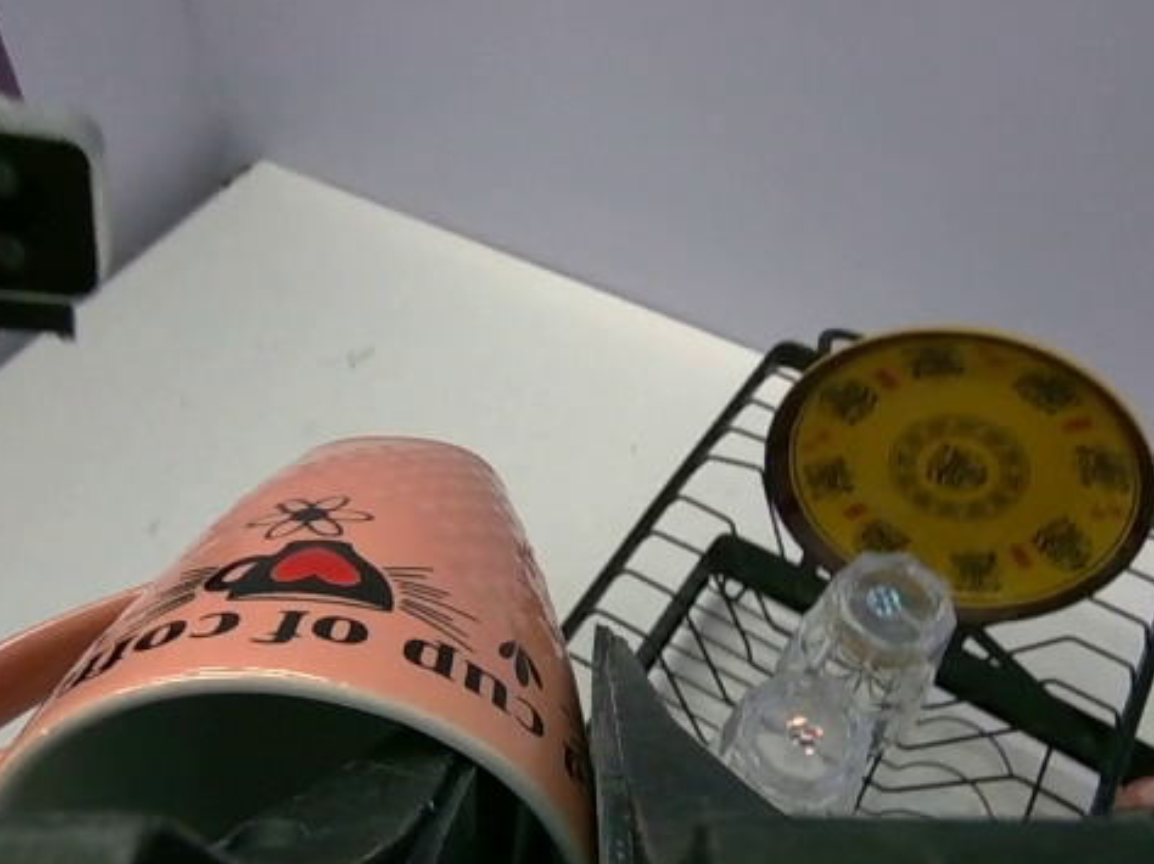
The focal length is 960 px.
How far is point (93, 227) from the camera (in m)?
0.23
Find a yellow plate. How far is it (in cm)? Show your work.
Location: (955, 446)
Opposite edges: (783, 401), (1145, 537)
Size in the image = sqrt((1145 - 783)**2 + (537 - 401)**2) = 387 px
True size ~ 15.0 cm
Distance from the camera = focal length * true size / size in the image = 960 * 15.0 / 387 = 37.2 cm
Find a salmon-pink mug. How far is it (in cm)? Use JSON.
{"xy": [361, 604], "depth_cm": 10.6}
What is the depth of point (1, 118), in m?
0.22
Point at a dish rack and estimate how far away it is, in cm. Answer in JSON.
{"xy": [1026, 731], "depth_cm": 59.0}
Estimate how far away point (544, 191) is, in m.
0.80
